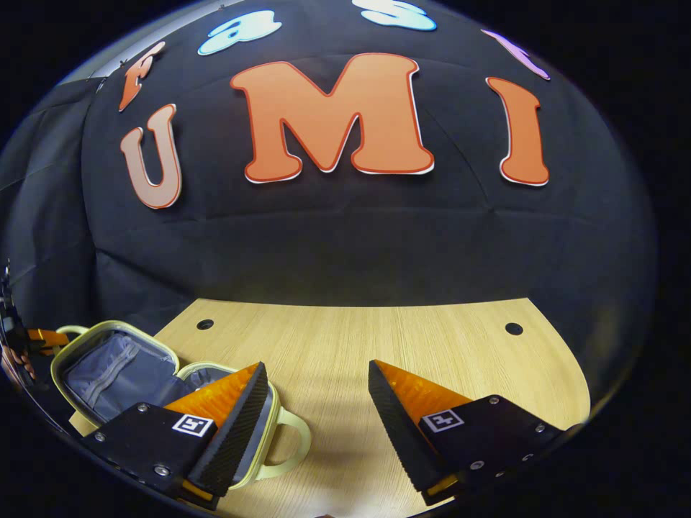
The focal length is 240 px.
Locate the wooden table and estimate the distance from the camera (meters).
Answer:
[367,345], 0.487 meters

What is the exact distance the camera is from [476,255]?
1.641 feet

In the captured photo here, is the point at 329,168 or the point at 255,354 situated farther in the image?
the point at 255,354

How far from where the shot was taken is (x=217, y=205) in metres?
0.46

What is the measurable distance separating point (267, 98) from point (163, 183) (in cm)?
35.4

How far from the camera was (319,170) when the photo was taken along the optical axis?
0.41 metres

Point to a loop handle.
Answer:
(291, 442)

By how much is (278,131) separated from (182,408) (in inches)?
18.79

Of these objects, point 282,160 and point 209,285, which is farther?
point 209,285

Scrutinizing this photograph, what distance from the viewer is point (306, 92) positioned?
32.8cm

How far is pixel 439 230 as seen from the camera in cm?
47.1

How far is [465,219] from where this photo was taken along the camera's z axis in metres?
0.45

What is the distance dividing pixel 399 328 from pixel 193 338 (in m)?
0.54

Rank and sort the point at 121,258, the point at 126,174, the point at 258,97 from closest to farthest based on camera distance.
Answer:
the point at 258,97, the point at 126,174, the point at 121,258

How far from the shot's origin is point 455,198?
0.43m

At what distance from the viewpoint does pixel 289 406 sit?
32.9 cm

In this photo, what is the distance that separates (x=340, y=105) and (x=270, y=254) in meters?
0.40

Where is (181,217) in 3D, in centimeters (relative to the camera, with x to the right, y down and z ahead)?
(-41.3, -12.6, 47.4)

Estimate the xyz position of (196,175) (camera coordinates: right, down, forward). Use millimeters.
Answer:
(-332, -223, 420)

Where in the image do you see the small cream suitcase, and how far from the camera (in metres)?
(165, 392), 0.244 metres
